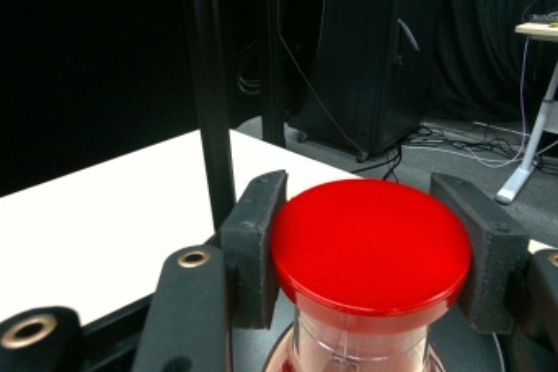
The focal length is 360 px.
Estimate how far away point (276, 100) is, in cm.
169.2
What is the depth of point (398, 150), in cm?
195.2
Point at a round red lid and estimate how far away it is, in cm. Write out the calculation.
Location: (371, 245)
Edge pixels: (273, 255), (470, 255)
Apparent size = 470 - 273 = 197 px
Real size: about 4.1 cm
Depth = focal length * real size / apparent size = 360 * 4.1 / 197 = 7.5 cm
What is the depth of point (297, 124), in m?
1.925
